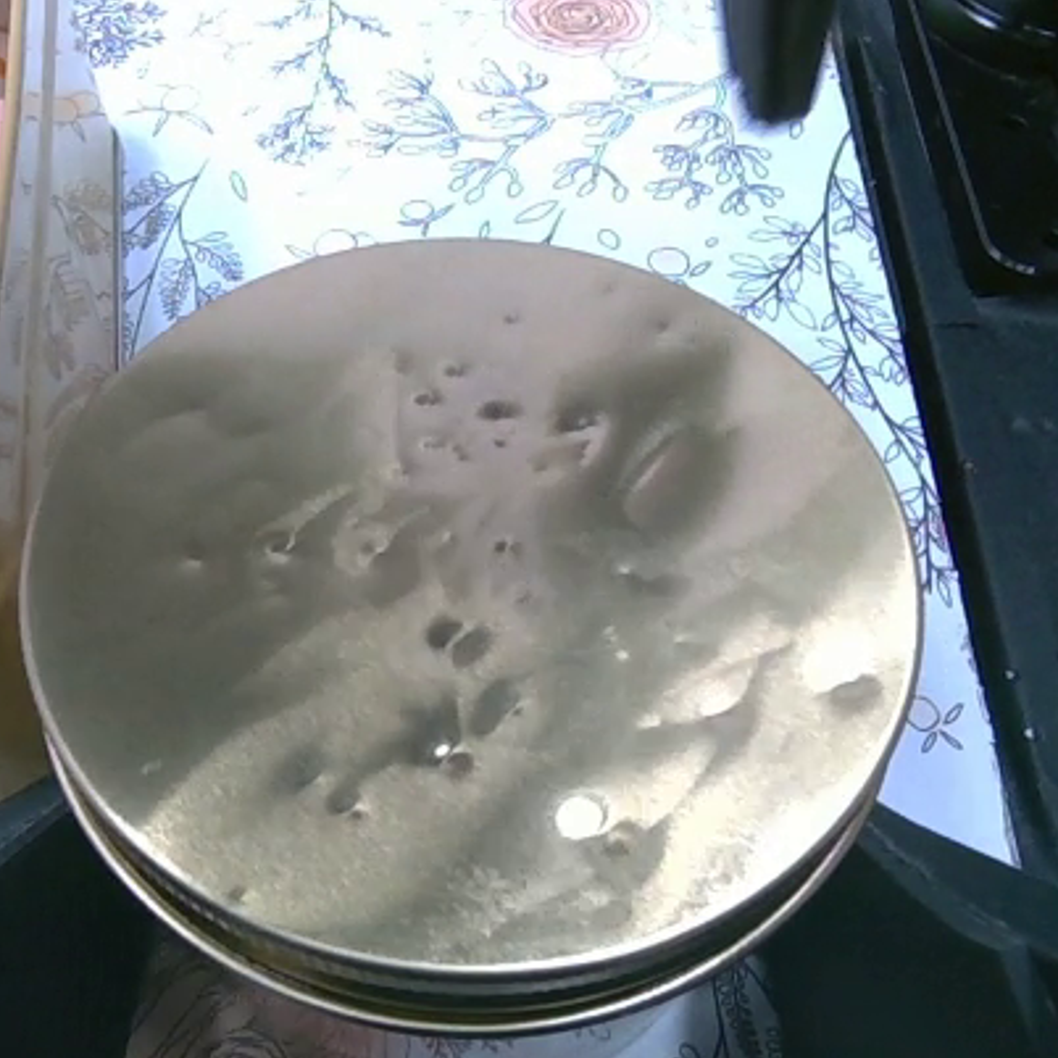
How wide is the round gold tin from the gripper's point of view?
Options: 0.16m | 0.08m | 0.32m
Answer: 0.08m
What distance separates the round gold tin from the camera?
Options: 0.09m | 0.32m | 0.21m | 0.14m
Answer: 0.09m
